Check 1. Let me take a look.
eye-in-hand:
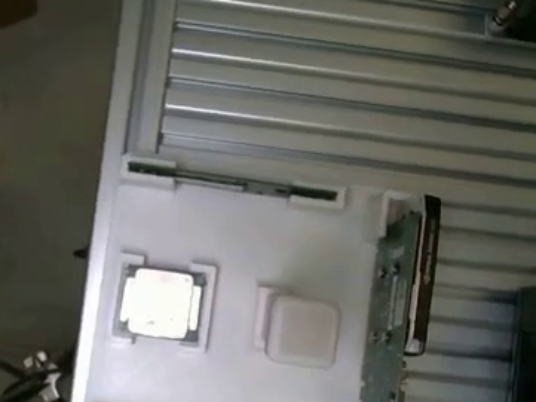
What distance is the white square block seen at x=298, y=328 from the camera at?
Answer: around 24.1 cm
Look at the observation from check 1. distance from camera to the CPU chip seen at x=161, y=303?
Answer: around 36.3 cm
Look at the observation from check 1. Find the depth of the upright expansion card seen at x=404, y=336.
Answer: around 31.4 cm
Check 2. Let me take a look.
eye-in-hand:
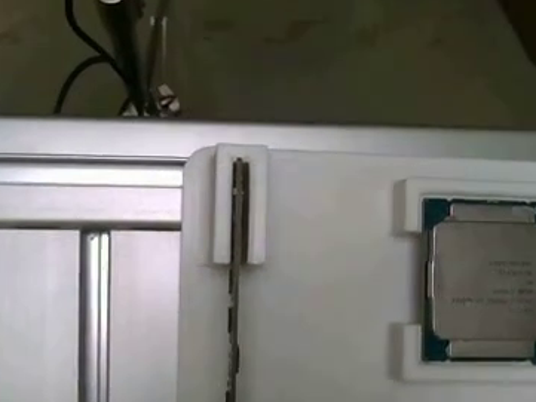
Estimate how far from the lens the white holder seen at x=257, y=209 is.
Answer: around 17.2 cm
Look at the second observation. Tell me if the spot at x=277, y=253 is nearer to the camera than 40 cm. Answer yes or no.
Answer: yes
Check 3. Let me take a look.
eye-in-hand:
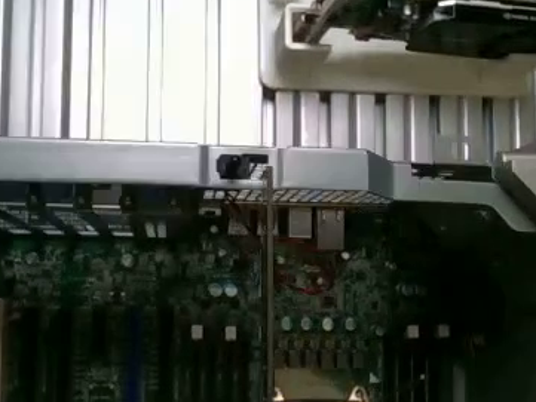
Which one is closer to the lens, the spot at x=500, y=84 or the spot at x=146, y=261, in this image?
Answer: the spot at x=146, y=261
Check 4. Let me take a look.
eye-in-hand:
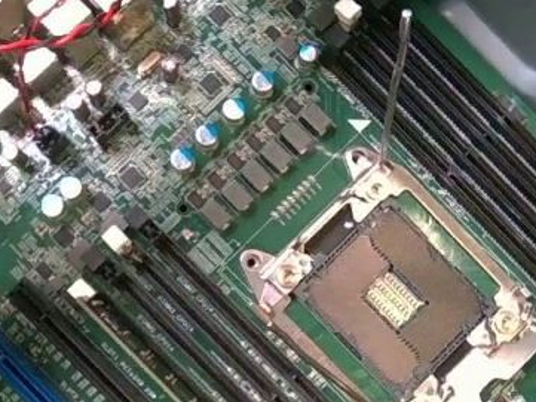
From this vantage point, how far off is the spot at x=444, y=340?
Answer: around 22.2 cm
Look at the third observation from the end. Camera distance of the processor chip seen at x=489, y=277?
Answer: around 18.7 cm
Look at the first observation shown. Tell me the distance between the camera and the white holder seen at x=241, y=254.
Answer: around 38.6 cm
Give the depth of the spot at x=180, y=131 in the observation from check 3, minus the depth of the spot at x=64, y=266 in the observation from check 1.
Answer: -79.3 cm
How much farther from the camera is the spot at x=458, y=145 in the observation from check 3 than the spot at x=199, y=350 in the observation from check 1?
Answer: 7.0 cm
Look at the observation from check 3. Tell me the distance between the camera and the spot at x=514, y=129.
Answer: around 44.4 cm
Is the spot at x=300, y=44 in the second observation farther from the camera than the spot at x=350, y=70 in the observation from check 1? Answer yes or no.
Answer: yes
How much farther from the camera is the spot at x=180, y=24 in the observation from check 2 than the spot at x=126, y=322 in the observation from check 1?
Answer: 73.1 cm
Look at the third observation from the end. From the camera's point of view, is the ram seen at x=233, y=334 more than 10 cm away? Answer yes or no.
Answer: yes
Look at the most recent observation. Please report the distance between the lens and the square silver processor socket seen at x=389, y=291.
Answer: around 22.4 cm
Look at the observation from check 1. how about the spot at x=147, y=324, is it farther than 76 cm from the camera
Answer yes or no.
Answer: no
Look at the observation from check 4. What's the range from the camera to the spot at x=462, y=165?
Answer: around 23.2 cm
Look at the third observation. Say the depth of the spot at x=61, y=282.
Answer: around 35.6 cm
